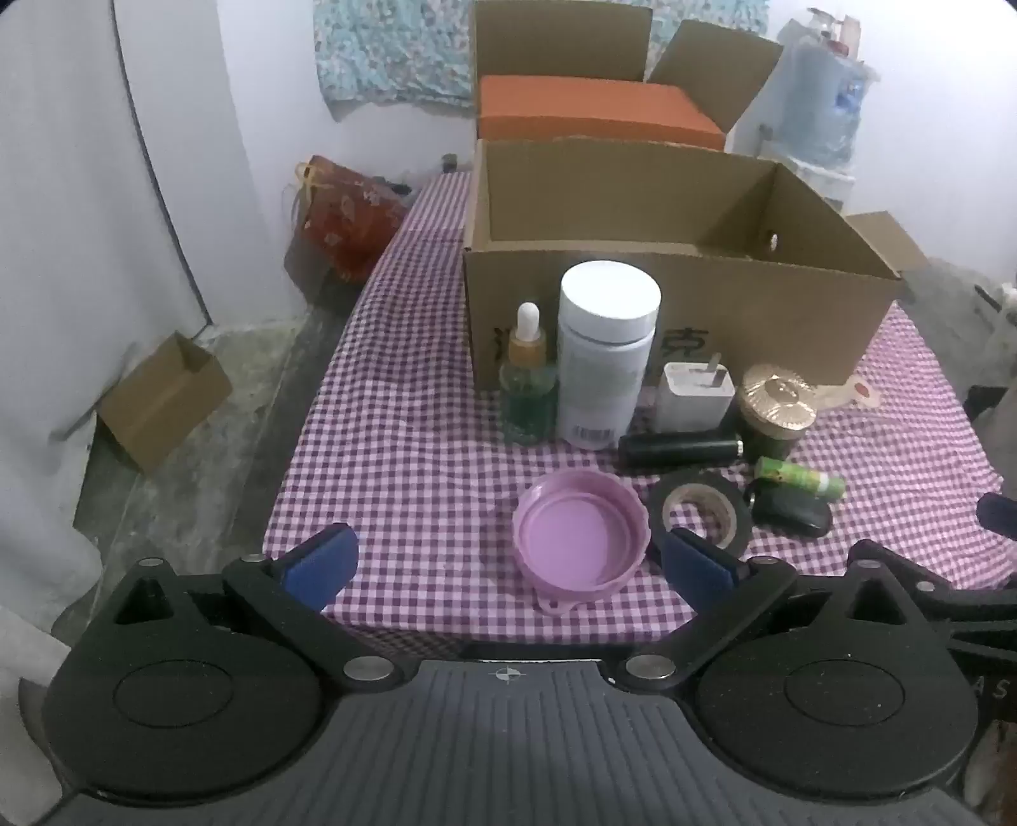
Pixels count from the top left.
Operator: If a pan meant to centre the cardboard box seen at <164, 417> went the right way but far too far, which edge of the view would the cardboard box seen at <164, 417> drift toward, left or right?
Robot: right
Operator: Would pulling the cardboard box seen at <164, 417> to the left bring it closer to the centre of the photo?
Robot: no
